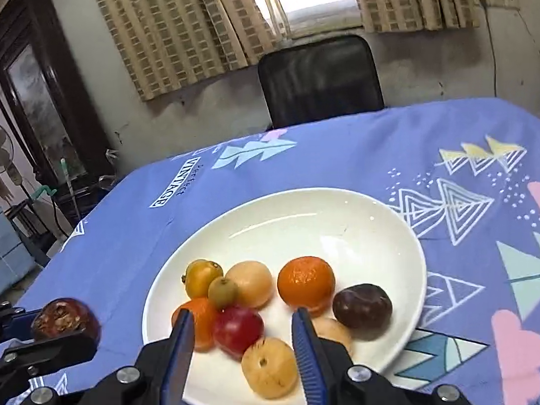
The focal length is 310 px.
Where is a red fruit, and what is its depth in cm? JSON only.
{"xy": [239, 326], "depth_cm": 21.8}
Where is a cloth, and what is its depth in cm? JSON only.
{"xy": [465, 156], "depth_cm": 31.2}
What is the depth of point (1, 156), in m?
1.559
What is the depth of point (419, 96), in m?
1.060
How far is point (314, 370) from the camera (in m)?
0.085
